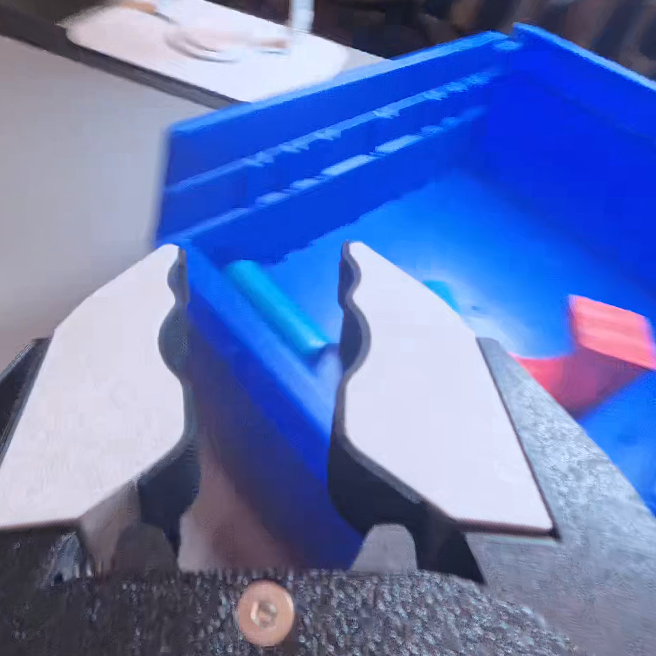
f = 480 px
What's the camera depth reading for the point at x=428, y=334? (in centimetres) 9.8
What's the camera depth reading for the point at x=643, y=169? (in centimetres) 31.5
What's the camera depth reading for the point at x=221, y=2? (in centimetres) 173.4
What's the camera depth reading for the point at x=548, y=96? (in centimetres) 33.1
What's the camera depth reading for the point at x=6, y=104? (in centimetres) 30.7
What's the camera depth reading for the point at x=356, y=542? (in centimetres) 20.6
